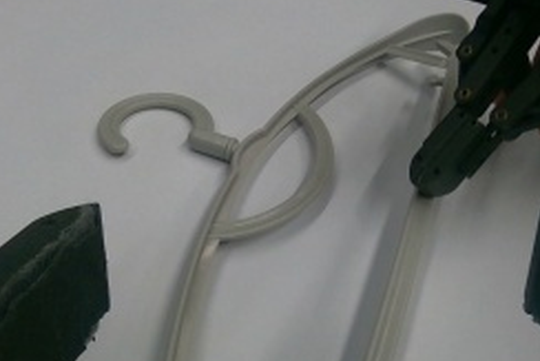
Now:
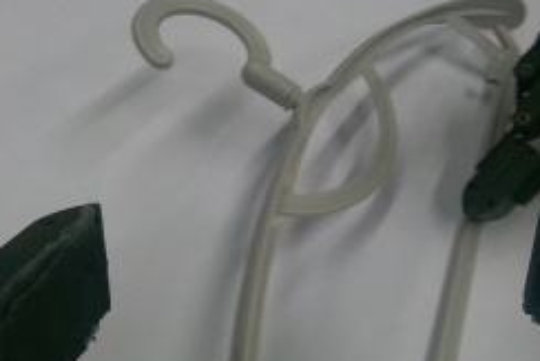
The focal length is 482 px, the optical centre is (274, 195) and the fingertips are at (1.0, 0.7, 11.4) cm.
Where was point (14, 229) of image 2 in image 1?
[9, 232]
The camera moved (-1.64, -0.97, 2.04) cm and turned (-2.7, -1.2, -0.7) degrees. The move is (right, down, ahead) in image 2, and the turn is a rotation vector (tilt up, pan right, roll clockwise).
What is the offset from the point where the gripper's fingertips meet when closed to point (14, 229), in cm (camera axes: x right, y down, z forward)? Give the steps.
In image 1: (9, 232)
Lens distortion: small
With the camera's turn undone = (9, 232) rotated by (2.7, 1.2, 0.7) degrees = (22, 206)
Parallax in y = 206 - 229 = -23 px
Pixels from centre = 206 - 195 = 11 px
Depth = (focal length * move down - pixels from centre * move ahead) / parallax = (482 * (-0.97) - 11 * 2.04) / (-23) = (-467.54 - 22.44) / (-23) = -489.98 / (-23) = 21.3 cm
Right of the camera = (x - centre x) * depth / focal length = (14 - 274) * 21.3 / 482 = -11.5 cm
Down from the camera = (y - centre y) * depth / focal length = (229 - 195) * 21.3 / 482 = 1.5 cm
Offset = (right, down, depth) - fingertips = (-11.5, 1.5, 21.3) - (1.0, 0.7, 11.4) = (-12.5, 0.8, 9.9) cm
Between the fingers? no
